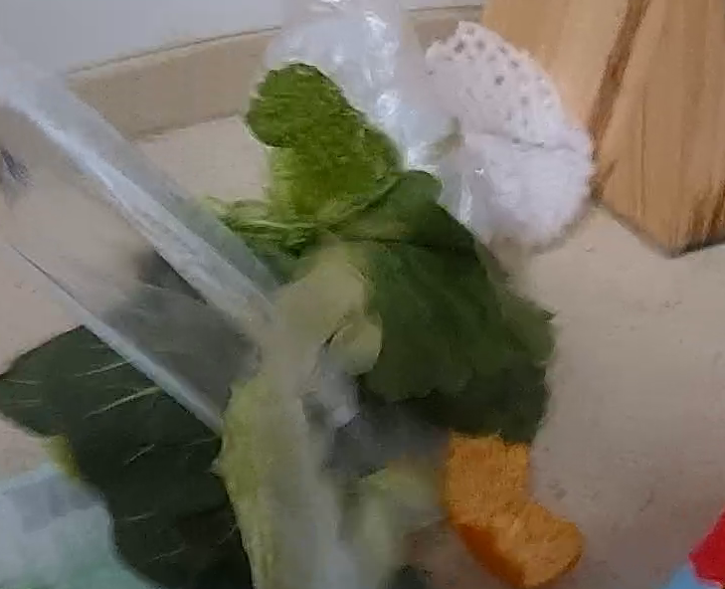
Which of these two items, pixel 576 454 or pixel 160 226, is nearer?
pixel 160 226

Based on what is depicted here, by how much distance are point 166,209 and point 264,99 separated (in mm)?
53

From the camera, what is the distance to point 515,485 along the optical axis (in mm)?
178

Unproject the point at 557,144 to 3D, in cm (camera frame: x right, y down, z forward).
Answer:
(8.0, -6.3, 29.8)

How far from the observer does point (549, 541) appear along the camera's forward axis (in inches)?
6.38

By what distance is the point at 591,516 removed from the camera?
187 millimetres

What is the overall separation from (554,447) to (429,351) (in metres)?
0.05

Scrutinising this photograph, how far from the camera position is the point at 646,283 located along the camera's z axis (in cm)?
27.3

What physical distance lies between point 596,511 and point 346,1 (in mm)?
185

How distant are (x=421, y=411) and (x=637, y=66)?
0.18 metres

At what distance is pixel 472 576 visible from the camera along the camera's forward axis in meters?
0.17

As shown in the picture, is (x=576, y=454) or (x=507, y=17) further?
(x=507, y=17)

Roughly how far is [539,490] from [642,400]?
5.3 cm

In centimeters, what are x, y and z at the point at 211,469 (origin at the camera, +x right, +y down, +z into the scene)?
(-3.0, 3.5, 14.4)

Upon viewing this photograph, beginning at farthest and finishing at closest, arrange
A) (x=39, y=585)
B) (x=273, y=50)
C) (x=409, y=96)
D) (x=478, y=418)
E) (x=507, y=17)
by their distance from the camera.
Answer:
(x=507, y=17) → (x=273, y=50) → (x=409, y=96) → (x=478, y=418) → (x=39, y=585)

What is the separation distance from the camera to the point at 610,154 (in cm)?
29.9

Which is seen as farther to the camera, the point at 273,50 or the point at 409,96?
the point at 273,50

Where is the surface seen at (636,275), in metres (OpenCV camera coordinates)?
(0.106, -0.010, 0.276)

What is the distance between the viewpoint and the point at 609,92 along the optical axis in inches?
11.46

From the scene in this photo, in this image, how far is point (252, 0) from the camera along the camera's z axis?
0.38 m

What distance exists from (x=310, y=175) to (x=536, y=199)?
0.11 m

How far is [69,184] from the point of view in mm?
154

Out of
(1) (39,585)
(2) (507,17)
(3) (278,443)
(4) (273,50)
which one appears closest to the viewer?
(3) (278,443)
